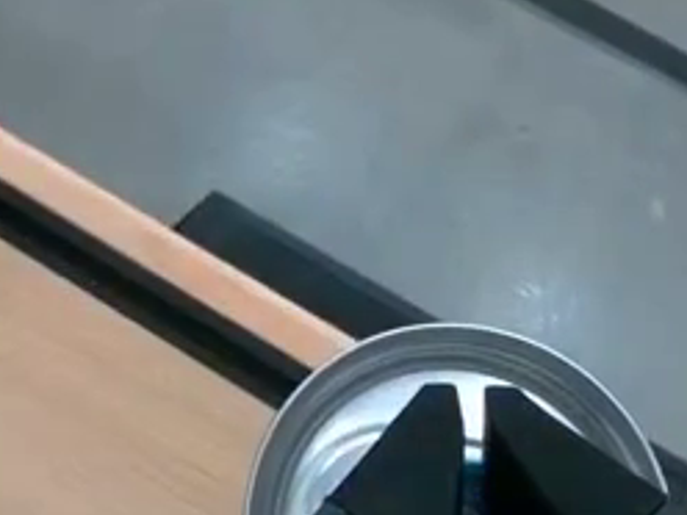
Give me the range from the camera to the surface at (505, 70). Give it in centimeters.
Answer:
141.4 cm
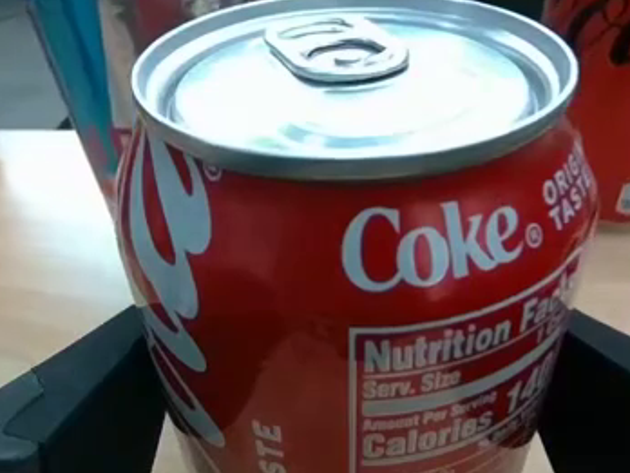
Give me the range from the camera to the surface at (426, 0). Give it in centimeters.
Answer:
8.8 cm
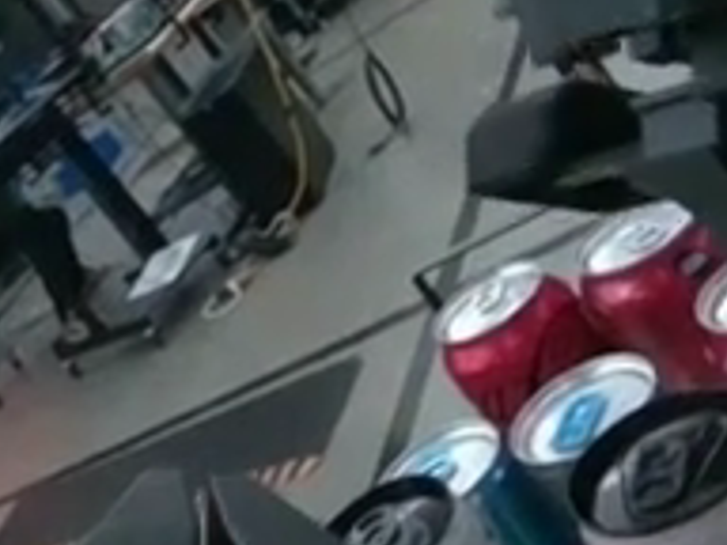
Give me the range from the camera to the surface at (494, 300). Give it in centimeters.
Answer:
57.4 cm
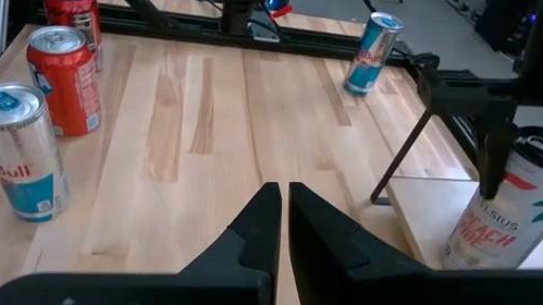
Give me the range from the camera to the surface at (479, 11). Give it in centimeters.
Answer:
346.9 cm
